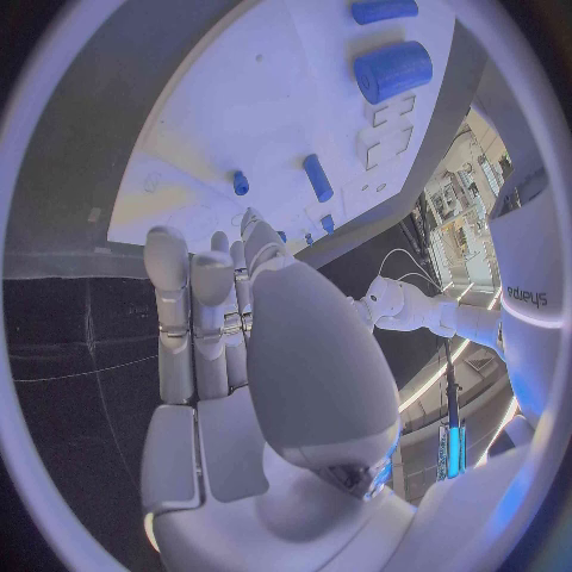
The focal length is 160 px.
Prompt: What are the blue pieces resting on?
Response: A white surface

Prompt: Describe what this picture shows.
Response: A wrist camera view shows a grey and white robotic hand reaching toward a white surface with several blue cylindrical pieces on it, with a bright indoor space in the background.

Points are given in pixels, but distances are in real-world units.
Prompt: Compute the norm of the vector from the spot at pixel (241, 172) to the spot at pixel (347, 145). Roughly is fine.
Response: About 13 cm.

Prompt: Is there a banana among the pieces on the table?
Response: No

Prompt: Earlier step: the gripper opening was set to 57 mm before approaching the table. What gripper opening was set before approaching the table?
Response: The gripper opening was set to 57 mm.

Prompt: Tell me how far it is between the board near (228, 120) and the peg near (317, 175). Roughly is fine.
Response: About 9 cm.

